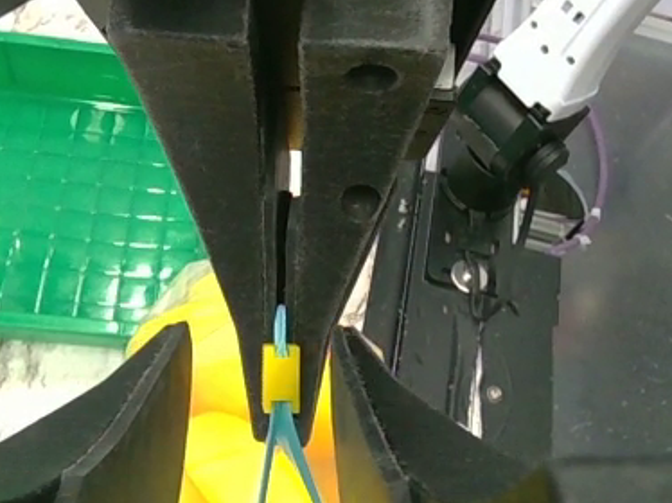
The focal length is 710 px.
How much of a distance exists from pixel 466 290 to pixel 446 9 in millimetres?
490

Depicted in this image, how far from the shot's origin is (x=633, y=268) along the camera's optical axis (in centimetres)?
62.9

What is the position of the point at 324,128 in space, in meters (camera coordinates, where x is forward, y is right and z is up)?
(0.120, -0.002, 0.021)

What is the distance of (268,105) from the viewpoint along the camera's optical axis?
0.416 feet

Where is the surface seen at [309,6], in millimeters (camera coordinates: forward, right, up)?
(102, -4, 35)

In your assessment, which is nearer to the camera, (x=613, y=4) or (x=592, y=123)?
(x=613, y=4)

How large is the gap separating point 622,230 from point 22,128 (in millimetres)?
529

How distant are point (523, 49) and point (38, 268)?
1.242ft

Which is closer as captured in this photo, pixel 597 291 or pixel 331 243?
pixel 331 243

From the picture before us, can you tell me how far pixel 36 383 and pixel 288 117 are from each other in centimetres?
41.0

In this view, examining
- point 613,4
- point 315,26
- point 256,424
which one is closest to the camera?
point 315,26

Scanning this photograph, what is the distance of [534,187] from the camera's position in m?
0.538

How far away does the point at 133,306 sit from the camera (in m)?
0.515

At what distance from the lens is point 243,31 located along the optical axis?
10.2cm

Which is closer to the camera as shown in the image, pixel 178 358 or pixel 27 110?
pixel 178 358

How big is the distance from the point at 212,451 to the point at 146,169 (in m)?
0.381

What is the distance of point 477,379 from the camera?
1.796 ft

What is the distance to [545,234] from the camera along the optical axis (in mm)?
624

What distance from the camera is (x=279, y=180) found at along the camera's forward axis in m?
0.145

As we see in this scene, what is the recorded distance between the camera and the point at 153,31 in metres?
0.102

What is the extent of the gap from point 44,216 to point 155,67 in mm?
470

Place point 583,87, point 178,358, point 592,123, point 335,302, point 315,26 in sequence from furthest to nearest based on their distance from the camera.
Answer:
1. point 592,123
2. point 583,87
3. point 335,302
4. point 178,358
5. point 315,26

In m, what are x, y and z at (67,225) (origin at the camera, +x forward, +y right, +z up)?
(0.535, -0.209, 0.020)
